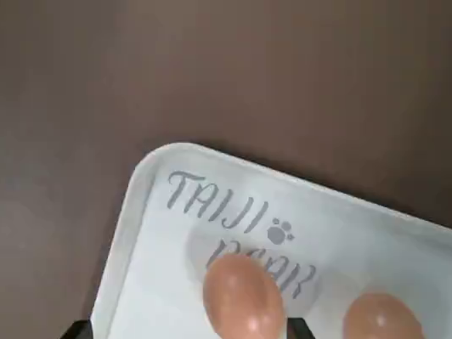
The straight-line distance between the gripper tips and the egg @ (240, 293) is 3.0 centimeters.
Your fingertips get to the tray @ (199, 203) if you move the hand 0.1 centimeters to the right, 5.0 centimeters up and 5.6 centimeters forward.
